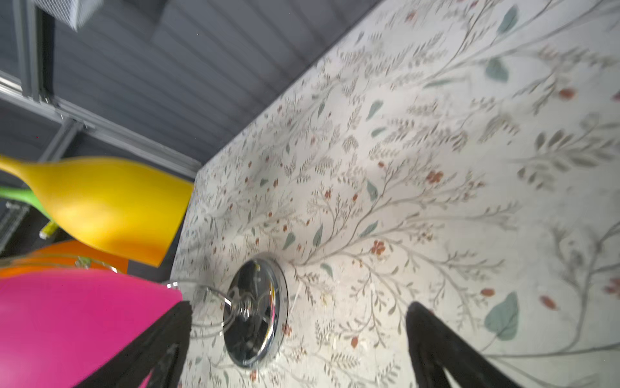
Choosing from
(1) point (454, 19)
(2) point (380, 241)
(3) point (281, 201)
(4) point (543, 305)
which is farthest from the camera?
(3) point (281, 201)

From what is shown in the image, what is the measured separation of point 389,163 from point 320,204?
0.112m

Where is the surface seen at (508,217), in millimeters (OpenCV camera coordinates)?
(168, 21, 174)

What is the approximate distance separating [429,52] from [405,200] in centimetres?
18.7

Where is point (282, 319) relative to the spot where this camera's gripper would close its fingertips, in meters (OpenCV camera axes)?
(-0.022, 0.123, 0.215)

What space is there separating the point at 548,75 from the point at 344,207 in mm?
218

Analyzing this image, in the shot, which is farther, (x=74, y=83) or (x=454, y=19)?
(x=74, y=83)

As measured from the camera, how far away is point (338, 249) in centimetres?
27.8

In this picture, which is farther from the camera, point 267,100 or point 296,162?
point 267,100

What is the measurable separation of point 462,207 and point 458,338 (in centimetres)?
16.2

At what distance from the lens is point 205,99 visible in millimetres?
620

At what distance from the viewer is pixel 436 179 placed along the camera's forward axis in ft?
0.726

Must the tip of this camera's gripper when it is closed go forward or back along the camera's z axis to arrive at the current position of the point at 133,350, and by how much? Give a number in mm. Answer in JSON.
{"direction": "back", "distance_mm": 30}

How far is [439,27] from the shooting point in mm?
278

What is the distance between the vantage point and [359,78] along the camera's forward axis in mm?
357

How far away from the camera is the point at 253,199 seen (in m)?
0.476

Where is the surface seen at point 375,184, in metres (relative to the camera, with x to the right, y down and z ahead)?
(0.096, -0.005, 0.271)

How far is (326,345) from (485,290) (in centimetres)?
16.6

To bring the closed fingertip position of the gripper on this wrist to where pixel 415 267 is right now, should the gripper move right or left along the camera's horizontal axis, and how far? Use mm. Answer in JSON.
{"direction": "right", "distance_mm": 113}

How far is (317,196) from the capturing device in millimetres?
337

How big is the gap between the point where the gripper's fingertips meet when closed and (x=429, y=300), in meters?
0.158

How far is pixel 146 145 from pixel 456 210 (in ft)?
2.977

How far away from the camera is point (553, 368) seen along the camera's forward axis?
0.136 metres

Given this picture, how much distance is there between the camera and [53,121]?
0.629 m

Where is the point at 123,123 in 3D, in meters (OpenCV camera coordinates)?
(-0.567, -0.199, 0.706)

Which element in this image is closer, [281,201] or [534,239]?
[534,239]

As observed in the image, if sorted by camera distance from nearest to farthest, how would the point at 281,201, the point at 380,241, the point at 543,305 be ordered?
the point at 543,305 < the point at 380,241 < the point at 281,201
